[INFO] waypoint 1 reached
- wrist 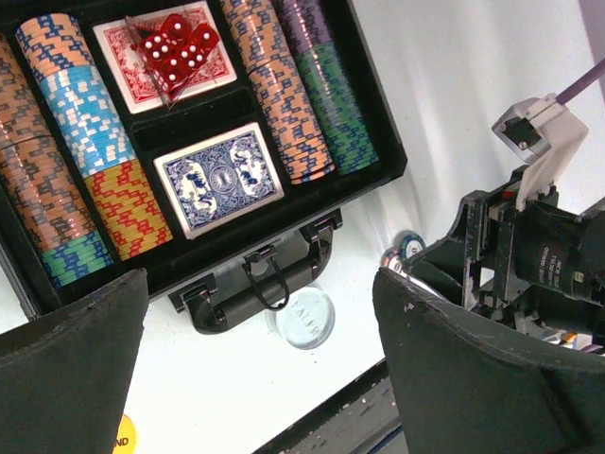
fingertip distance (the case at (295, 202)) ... 19 centimeters.
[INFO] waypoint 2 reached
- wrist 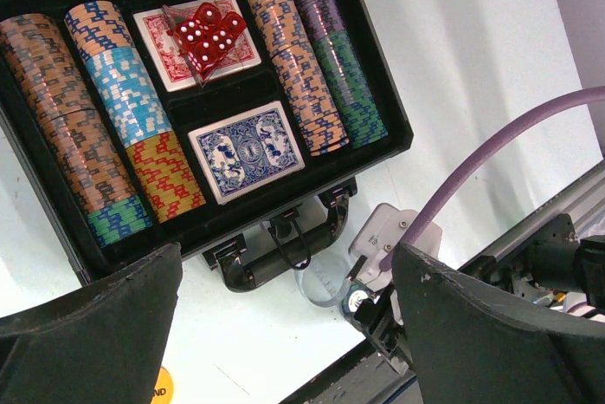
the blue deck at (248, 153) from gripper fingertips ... 19 centimeters.
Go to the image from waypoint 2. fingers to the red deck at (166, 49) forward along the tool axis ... 21 centimeters.
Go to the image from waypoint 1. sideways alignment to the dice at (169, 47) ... 6 centimeters left.
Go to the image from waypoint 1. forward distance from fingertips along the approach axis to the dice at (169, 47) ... 20 centimeters.
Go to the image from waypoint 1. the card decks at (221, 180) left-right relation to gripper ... Left.
